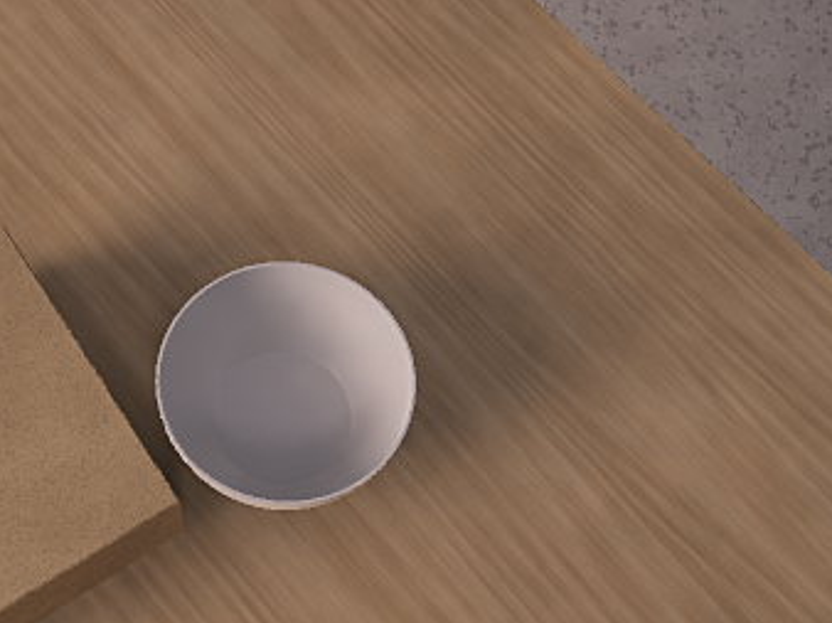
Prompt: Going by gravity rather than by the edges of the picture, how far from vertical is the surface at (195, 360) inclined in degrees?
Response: 29

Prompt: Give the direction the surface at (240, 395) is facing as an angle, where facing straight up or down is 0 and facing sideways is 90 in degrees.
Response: 0

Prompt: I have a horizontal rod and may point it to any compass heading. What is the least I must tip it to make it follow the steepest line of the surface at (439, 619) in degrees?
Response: 0

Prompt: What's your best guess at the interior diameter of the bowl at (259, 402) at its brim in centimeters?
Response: 9.6

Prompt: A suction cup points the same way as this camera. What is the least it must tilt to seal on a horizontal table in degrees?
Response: 27

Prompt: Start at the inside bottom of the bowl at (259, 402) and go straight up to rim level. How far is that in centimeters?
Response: 4.4

